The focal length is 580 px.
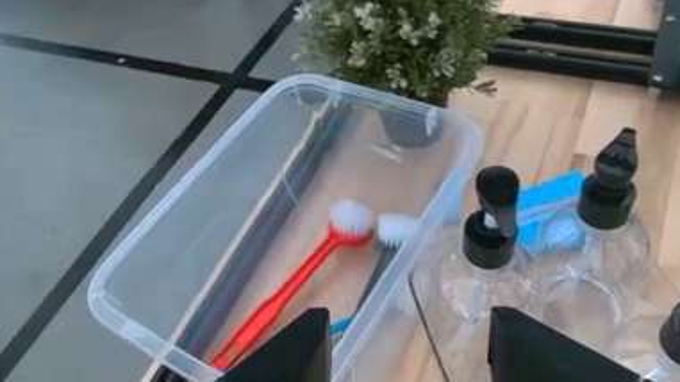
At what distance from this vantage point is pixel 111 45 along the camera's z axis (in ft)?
8.457

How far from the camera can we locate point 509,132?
0.615m

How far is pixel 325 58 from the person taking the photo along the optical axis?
1.731ft

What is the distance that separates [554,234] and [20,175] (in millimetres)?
2151

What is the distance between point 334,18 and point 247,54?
1.917 meters

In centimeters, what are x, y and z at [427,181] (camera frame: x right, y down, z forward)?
(9.0, -0.9, 59.1)

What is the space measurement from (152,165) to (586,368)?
205.5 cm

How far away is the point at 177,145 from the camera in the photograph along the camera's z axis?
205.7 centimetres

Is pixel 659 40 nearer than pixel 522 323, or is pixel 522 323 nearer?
pixel 522 323

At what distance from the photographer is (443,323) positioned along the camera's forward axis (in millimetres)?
375

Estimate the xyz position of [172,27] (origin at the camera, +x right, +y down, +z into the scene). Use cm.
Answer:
(-72.2, -70.1, 258.6)

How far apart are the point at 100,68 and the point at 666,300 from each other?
2.445 metres

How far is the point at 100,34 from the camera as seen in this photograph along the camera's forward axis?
2648 mm

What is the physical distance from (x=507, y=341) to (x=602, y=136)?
22.06 inches

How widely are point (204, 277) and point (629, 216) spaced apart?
34.3 centimetres

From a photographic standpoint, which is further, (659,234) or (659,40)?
(659,40)

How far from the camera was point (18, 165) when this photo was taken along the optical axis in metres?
2.143

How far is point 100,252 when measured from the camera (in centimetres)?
178.6

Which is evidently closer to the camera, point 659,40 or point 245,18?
point 659,40

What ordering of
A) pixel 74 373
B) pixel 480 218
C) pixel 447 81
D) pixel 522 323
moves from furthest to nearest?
pixel 74 373 → pixel 447 81 → pixel 480 218 → pixel 522 323

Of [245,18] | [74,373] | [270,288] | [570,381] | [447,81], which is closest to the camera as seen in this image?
[570,381]

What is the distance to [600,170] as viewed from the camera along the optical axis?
317mm

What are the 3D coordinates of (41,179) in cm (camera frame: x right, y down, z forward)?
(-104.4, -3.7, 206.7)
